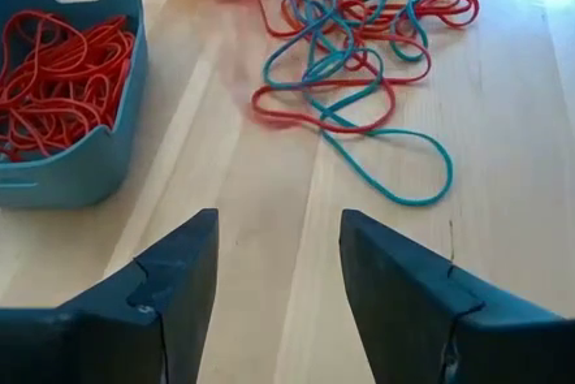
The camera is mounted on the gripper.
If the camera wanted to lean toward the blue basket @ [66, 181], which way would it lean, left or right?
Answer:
left
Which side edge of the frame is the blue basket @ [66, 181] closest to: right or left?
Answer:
left
